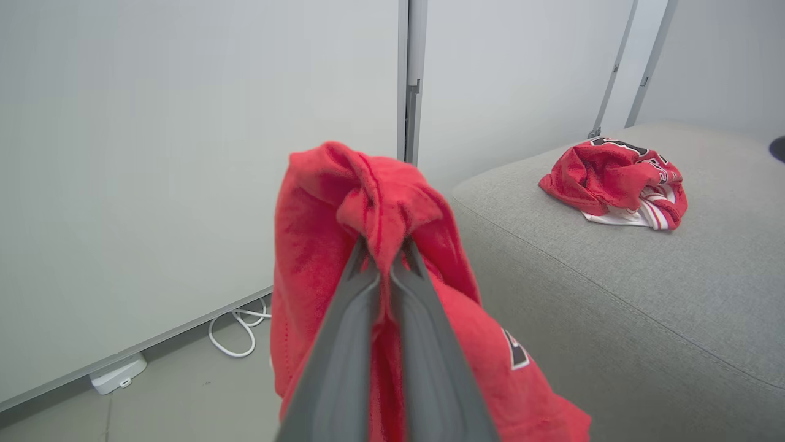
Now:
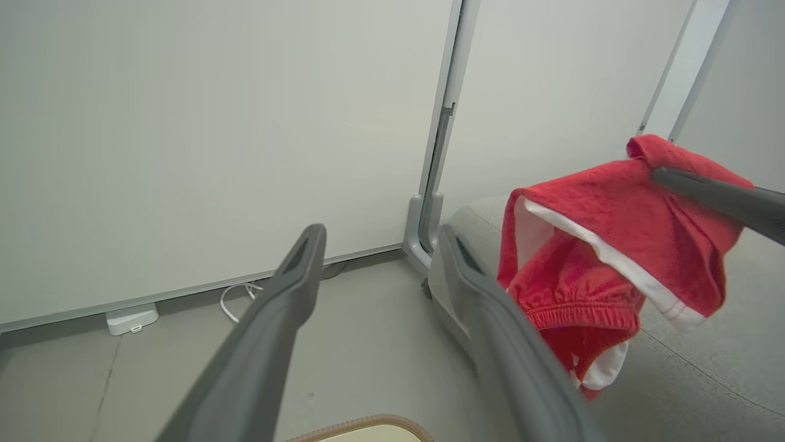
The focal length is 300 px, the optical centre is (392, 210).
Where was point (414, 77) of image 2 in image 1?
[370, 59]
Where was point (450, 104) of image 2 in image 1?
[415, 81]
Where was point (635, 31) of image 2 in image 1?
out of view
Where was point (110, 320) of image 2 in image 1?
[95, 381]
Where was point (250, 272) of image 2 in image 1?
[237, 299]
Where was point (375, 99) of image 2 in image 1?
[330, 91]
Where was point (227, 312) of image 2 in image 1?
[218, 345]
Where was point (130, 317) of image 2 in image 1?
[115, 372]
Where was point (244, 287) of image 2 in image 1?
[231, 314]
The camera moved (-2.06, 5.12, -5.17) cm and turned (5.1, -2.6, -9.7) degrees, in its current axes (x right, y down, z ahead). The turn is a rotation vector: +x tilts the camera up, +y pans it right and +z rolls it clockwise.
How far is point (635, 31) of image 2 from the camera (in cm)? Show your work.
In image 1: out of view, so can't triangulate
Depth ≈ 97.1 cm
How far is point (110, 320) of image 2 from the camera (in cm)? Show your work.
In image 1: (95, 381)
Lens distortion: too large to triangulate
Depth ≈ 61.1 cm
